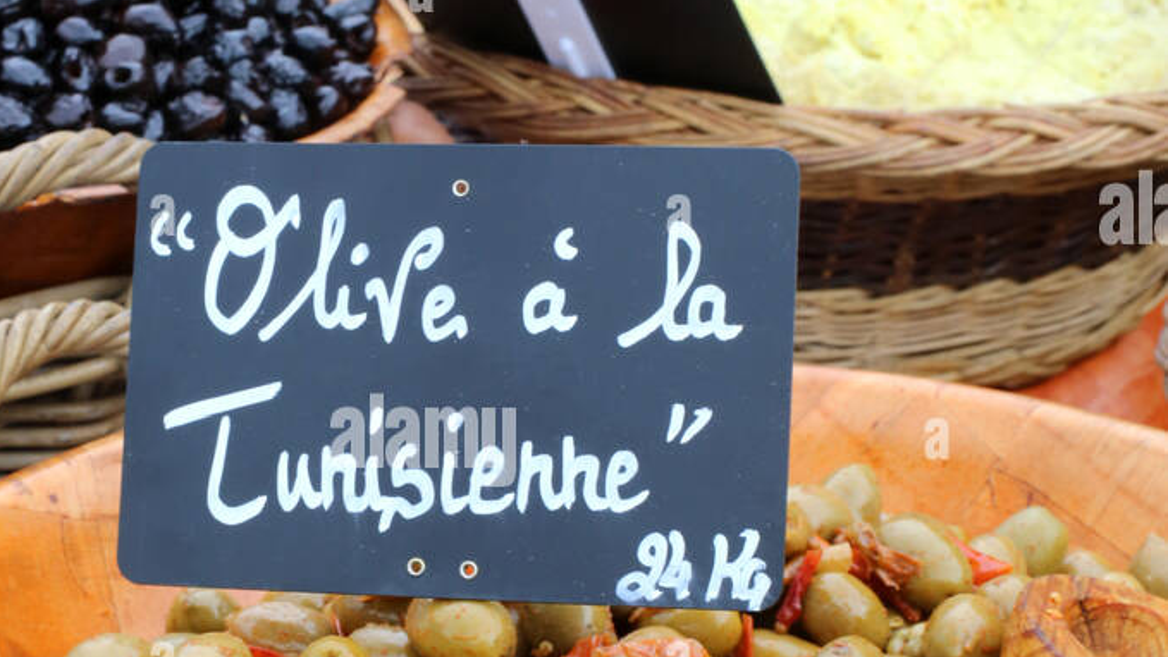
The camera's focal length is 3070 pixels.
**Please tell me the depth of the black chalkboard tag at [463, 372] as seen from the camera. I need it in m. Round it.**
Approximately 0.54 m

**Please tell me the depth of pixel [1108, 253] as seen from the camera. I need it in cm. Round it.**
Approximately 73 cm

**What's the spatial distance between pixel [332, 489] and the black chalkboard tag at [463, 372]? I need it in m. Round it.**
Approximately 0.03 m

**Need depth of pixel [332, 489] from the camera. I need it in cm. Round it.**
Approximately 54 cm

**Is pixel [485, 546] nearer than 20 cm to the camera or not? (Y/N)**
N

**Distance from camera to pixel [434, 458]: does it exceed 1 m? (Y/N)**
N

